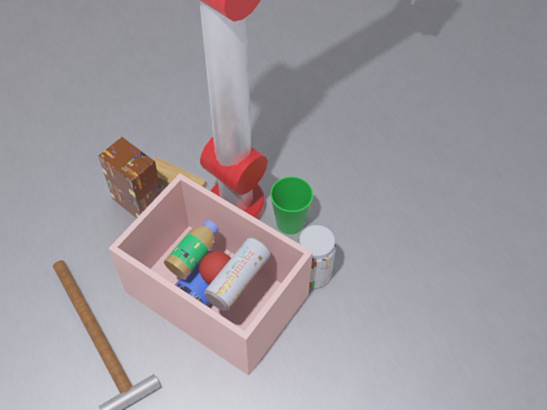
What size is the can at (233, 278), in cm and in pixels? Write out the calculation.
Actual size ~ 13.8 cm
Edges: (213, 304), (262, 242)
Apparent size = sqrt((262 - 213)**2 + (304 - 242)**2) = 79 px
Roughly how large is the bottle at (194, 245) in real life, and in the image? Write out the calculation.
Actual size ~ 11.8 cm
Edges: (172, 272), (213, 223)
Apparent size = sqrt((213 - 172)**2 + (272 - 223)**2) = 64 px
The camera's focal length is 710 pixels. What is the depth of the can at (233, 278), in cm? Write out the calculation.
Depth = focal length * actual size / apparent size = 710 * 13.8 / 79 = 124.0 cm
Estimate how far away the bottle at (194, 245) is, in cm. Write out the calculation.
Depth = focal length * actual size / apparent size = 710 * 11.8 / 64 = 130.9 cm
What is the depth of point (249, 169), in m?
1.330
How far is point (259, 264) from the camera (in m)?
1.258
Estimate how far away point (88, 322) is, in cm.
133.3
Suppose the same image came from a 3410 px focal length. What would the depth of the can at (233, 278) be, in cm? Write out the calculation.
Depth = focal length * actual size / apparent size = 3410 * 13.8 / 79 = 595.7 cm
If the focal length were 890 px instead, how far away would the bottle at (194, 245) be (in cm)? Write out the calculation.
Depth = focal length * actual size / apparent size = 890 * 11.8 / 64 = 164.1 cm
